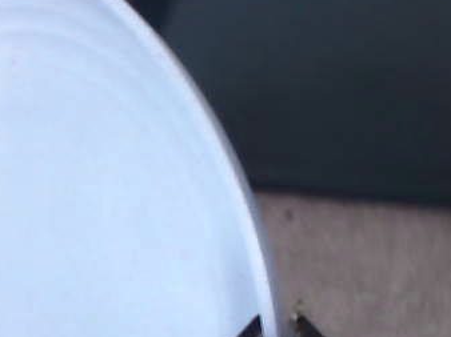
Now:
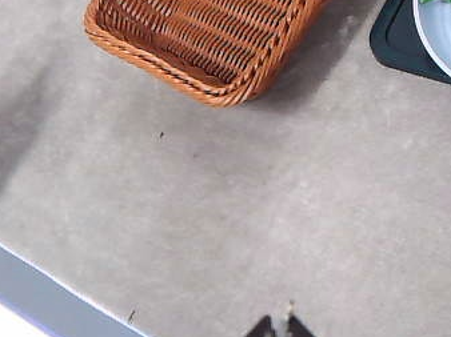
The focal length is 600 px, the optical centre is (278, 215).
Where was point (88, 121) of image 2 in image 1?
out of view
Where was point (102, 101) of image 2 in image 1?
out of view
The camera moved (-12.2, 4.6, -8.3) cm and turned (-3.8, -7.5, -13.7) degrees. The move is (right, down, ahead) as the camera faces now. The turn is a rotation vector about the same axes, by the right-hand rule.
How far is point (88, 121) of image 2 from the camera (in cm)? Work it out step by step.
In image 1: out of view, so can't triangulate
Depth by eye ≈ 55.7 cm
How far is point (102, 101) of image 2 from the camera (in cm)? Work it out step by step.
In image 1: out of view, so can't triangulate
Depth by eye ≈ 55.9 cm
